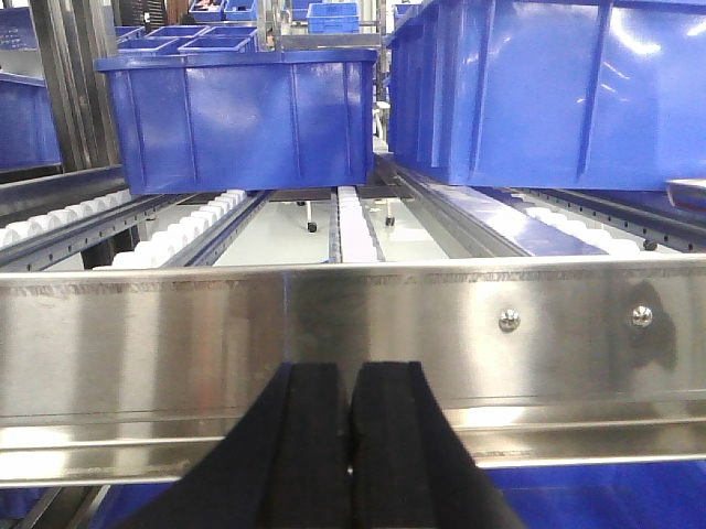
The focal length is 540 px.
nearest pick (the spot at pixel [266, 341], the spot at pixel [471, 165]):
the spot at pixel [266, 341]
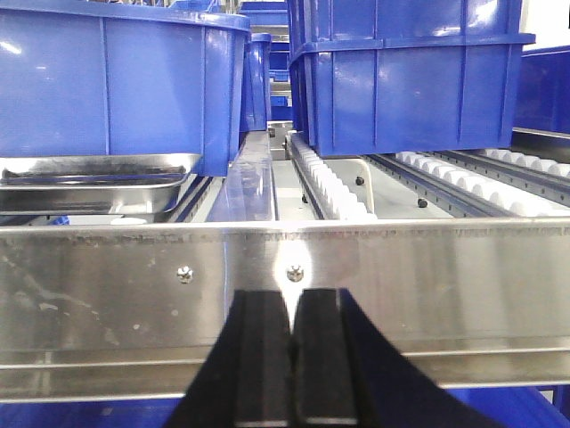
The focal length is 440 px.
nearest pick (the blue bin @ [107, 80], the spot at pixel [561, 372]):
the spot at pixel [561, 372]
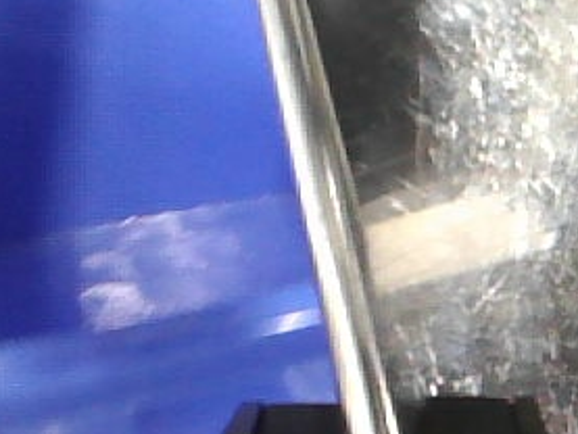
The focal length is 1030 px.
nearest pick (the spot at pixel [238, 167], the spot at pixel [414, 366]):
the spot at pixel [414, 366]
